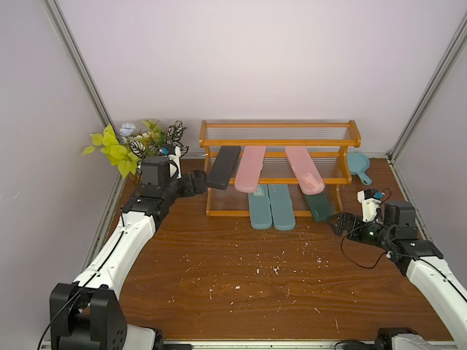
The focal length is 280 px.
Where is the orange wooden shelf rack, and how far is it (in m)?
(302, 167), 0.960 m
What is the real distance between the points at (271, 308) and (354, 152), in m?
0.777
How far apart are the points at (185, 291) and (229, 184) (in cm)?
36.1
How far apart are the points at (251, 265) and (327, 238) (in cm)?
28.4
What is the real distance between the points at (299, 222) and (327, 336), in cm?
36.5
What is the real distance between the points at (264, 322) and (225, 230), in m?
0.324
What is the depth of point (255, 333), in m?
0.795
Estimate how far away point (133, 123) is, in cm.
96.9
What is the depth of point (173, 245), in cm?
97.9
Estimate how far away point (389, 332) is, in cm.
66.2
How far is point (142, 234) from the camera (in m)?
0.550
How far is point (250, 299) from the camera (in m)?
0.854
